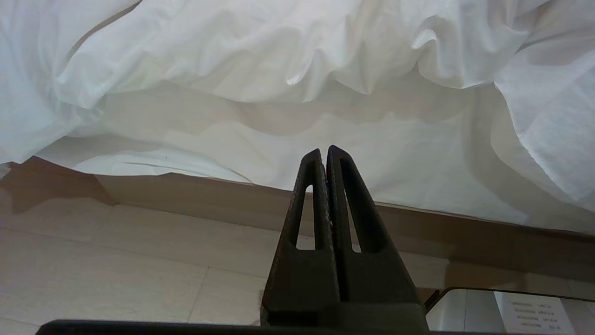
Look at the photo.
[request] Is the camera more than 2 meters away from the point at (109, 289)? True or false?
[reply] False
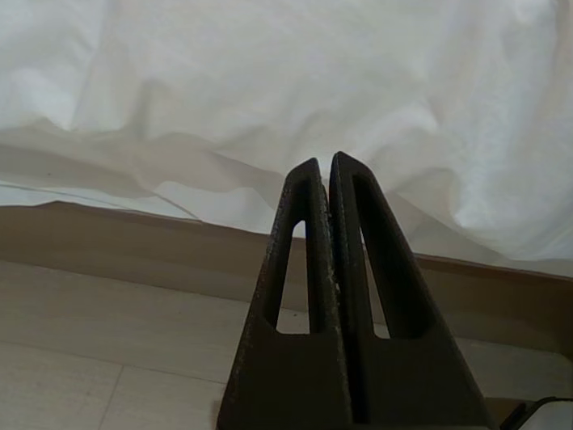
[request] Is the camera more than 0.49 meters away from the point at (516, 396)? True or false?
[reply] True
